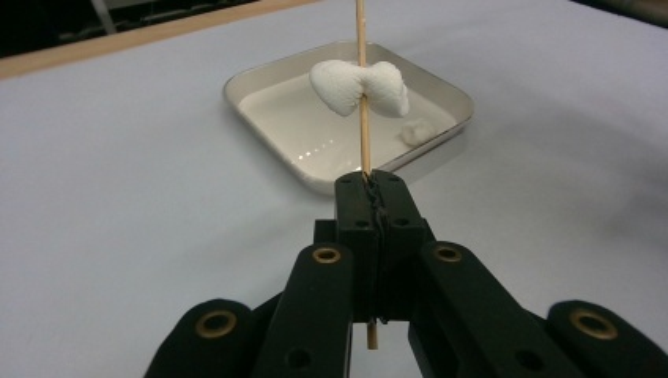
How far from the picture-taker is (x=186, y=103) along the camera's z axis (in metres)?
0.28

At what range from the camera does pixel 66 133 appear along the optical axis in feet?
0.83

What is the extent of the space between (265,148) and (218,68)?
12.8cm

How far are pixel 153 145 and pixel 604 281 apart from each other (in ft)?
0.95

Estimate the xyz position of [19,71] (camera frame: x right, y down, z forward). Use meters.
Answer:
(-0.318, -0.119, 0.344)

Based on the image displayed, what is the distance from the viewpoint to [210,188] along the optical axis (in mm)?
217

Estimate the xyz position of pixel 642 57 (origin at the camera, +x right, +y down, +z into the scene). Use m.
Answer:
(0.310, -0.133, 0.342)

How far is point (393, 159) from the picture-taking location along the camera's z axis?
212mm

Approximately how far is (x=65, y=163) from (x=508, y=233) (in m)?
0.29

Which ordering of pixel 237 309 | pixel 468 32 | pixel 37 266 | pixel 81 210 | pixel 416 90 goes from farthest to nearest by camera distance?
1. pixel 468 32
2. pixel 416 90
3. pixel 81 210
4. pixel 37 266
5. pixel 237 309

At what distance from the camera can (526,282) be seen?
176mm

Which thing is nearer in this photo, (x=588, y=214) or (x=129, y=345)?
(x=129, y=345)

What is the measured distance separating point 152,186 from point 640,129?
1.181 feet

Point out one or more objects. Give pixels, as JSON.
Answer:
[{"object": "thin wooden skewer", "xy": [364, 118]}]

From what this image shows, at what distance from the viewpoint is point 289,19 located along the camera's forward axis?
396mm

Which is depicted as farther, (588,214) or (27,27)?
(27,27)

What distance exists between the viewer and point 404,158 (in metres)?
0.22

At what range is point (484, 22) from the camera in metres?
0.40
